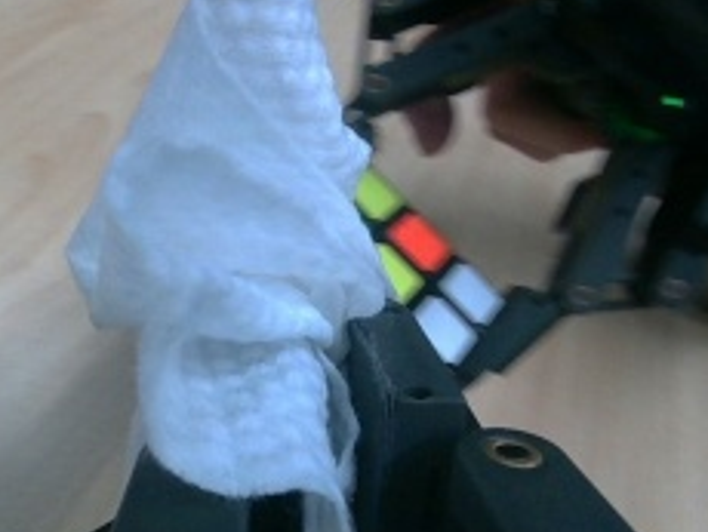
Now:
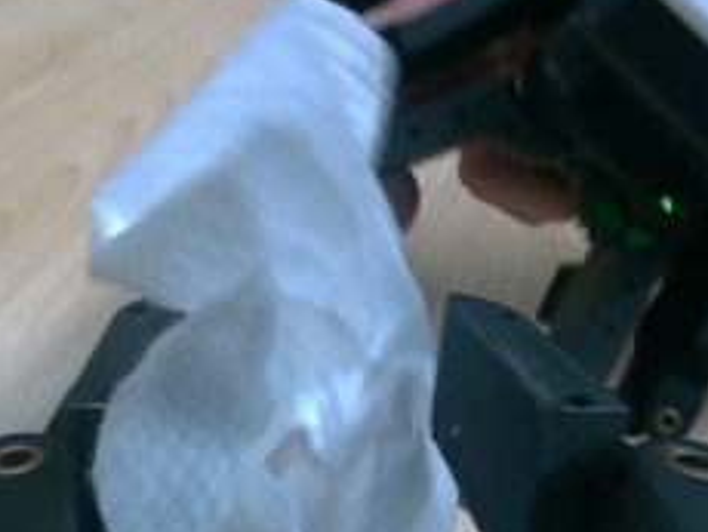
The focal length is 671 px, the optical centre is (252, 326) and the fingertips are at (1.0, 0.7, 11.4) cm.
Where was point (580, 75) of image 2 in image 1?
out of view
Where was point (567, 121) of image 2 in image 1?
[590, 36]
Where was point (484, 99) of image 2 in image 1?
[520, 20]
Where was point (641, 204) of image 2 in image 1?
[651, 104]
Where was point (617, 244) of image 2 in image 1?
[627, 144]
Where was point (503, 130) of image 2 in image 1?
[534, 49]
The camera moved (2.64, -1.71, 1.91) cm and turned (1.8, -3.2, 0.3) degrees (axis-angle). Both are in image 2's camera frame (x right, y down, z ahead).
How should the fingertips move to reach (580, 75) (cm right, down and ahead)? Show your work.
Same point in image 1: out of view, so can't triangulate
Estimated depth ~ 13.2 cm
Right of the camera = (x - centre x) * depth / focal length = (580 - 252) * 13.2 / 671 = 6.5 cm
Down from the camera = (y - centre y) * depth / focal length = (75 - 326) * 13.2 / 671 = -4.9 cm
From the fingertips = (right, down, depth) - fingertips = (6.5, -4.9, 13.2) - (1.0, 0.7, 11.4) = (5.5, -5.6, 1.8) cm
Between the fingers? no
